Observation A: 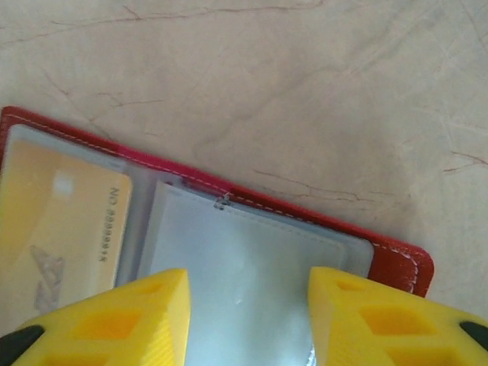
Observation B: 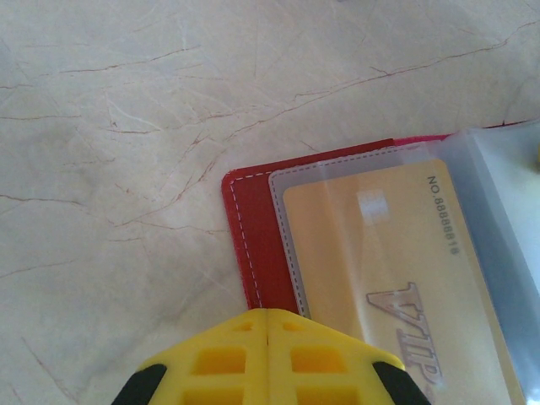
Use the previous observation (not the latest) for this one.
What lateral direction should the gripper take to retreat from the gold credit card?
right
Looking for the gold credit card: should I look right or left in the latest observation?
right
